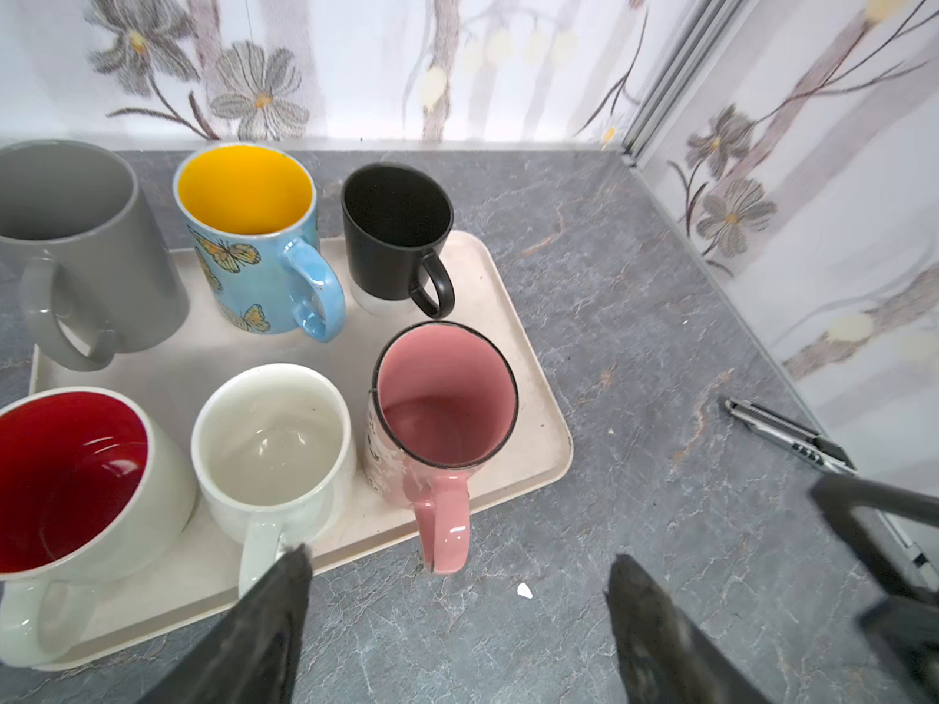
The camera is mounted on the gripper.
[request] Would the claim 'the grey mug at column 52, row 197 sits to the left of the white mug at column 271, row 435 from the camera's view' be accurate?
Options: no | yes
[reply] yes
[request] If this photo were flipped top-to-bottom, would the grey mug at column 52, row 197 appear to the left or right of the white mug at column 271, row 435?
Options: left | right
[reply] left
[request] Tearing strips off a print of this image starting at its bottom, which of the grey mug at column 52, row 197 or the white mug at column 271, row 435 is torn away first?
Options: the white mug | the grey mug
[reply] the white mug
